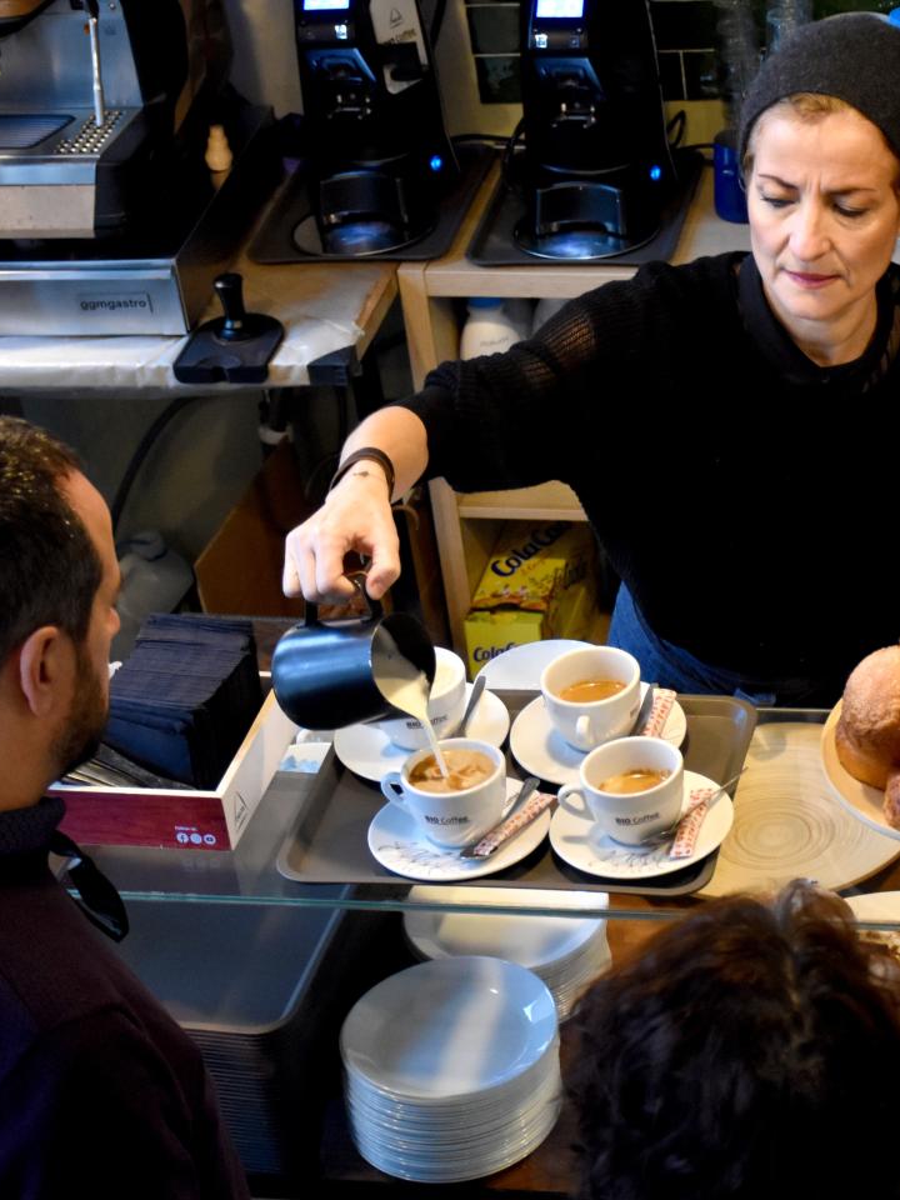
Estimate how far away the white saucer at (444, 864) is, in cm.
189.8
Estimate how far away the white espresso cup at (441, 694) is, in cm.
204.1
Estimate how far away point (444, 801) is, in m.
1.890
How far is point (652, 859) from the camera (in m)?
1.880
